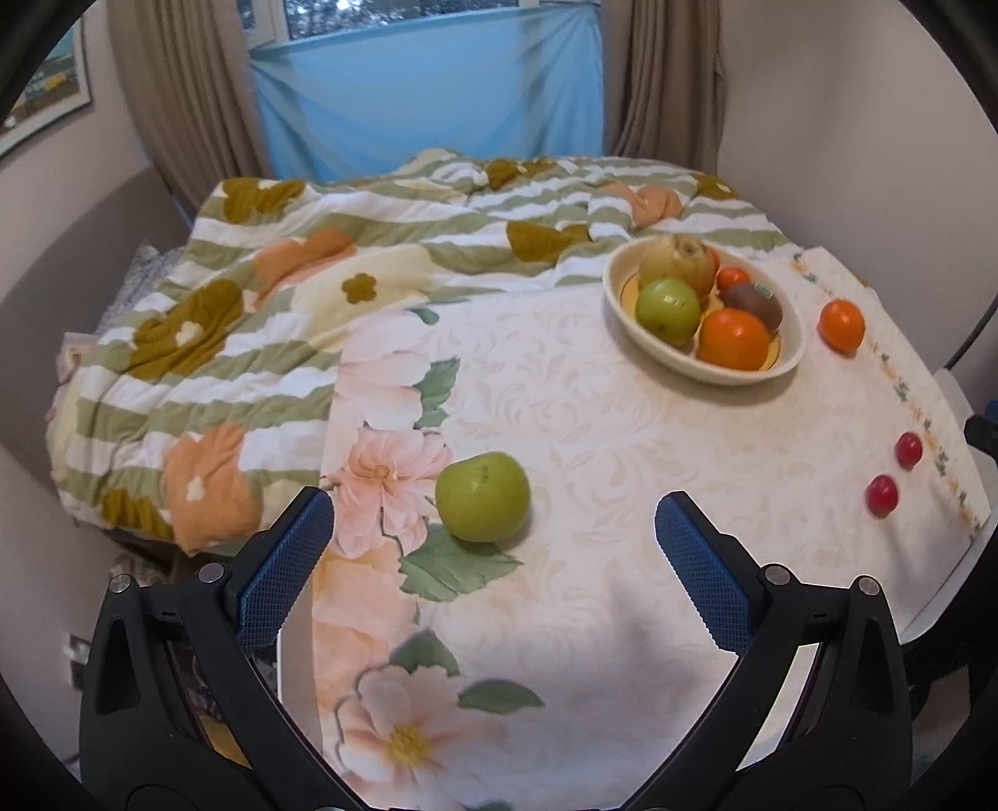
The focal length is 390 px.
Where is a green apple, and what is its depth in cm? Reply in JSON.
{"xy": [483, 497], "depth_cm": 18.9}
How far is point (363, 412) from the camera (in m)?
0.28
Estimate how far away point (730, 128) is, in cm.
98.3
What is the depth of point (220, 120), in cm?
82.2
